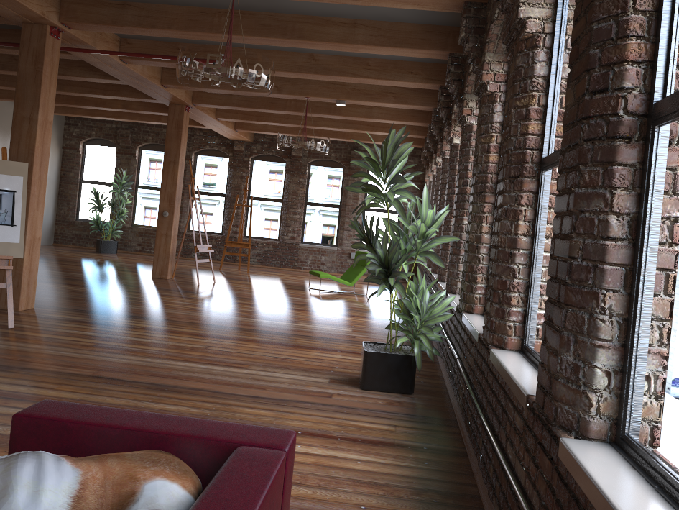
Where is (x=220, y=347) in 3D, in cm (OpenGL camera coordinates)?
(-112, -87, -607)

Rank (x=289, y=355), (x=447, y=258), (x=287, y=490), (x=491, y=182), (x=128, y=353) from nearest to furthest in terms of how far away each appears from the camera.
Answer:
(x=287, y=490)
(x=491, y=182)
(x=128, y=353)
(x=289, y=355)
(x=447, y=258)

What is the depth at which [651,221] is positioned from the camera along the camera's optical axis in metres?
1.86

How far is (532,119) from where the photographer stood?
133 inches

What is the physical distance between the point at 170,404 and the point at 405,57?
5255 millimetres

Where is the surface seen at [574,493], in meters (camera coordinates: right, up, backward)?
(0.67, -0.68, -1.84)

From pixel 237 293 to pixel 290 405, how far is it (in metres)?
6.05

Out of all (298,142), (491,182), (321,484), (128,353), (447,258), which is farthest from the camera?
(298,142)

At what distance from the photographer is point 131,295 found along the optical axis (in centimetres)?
893

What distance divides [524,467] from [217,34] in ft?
18.3

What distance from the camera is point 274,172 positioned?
16.1m

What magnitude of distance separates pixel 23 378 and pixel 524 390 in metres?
3.49

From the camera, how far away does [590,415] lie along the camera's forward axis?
197 cm

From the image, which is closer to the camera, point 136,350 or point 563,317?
point 563,317

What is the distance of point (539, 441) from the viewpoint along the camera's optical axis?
2282 mm

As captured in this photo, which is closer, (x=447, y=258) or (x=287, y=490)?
(x=287, y=490)

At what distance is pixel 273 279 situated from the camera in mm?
13171

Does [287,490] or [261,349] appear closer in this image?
[287,490]

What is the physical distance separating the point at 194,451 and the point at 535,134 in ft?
7.87

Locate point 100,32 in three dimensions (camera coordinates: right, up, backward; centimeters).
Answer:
(-290, 270, -766)

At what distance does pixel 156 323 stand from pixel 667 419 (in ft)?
19.9

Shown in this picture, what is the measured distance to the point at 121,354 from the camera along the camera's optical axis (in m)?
5.43

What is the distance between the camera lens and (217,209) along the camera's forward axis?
53.3 feet
